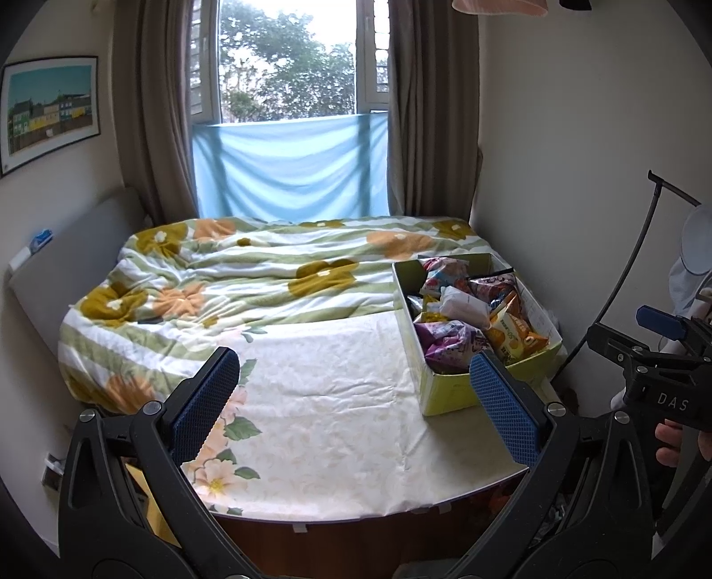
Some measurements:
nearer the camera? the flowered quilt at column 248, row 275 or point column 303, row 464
Point column 303, row 464.
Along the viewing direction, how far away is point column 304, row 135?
About 152.4 centimeters.
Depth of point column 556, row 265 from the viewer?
About 93.3 centimeters.
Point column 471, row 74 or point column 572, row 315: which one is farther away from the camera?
Point column 471, row 74.
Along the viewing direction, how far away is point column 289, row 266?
About 113.4 centimeters.
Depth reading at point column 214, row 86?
About 123.6 centimeters.
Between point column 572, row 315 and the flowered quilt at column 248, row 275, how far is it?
About 135.5 centimeters.
